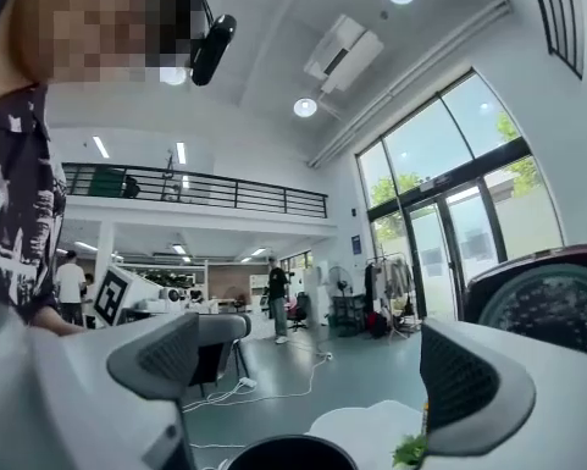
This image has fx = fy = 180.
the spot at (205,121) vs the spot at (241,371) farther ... the spot at (205,121)
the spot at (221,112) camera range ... 453 cm
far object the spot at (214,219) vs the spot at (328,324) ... the spot at (328,324)
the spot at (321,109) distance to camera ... 461 cm
